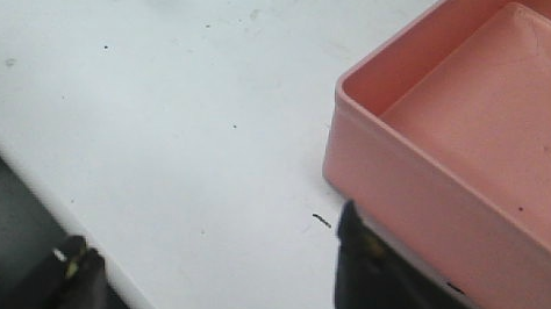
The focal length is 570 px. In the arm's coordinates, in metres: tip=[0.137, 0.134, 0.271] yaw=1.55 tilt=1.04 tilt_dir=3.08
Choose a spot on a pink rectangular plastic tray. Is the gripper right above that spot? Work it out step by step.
Pink rectangular plastic tray: pixel (456, 138)
Where the gripper would land: below the image
Error right in the image ≈ 0.206 m
Error up in the image ≈ 0.224 m
Image right, in the arm's axes = (cos(yaw), sin(yaw)) = (cos(1.55), sin(1.55)) = (0.021, 1.000)
Image up, in the arm's axes = (-sin(yaw), cos(yaw)) = (-1.000, 0.021)
Move = error right · image right + error up · image up = 0.206 · (0.021, 1.000) + 0.224 · (-1.000, 0.021) = (-0.220, 0.211) m
Target = tip + move = (0.137, 0.134) + (-0.220, 0.211) = (-0.083, 0.345) m
Distance to move = √((-0.220)² + 0.211²) = 0.305 m
Lined up (within 0.02 m)? 0.305 ≥ 0.02, so no
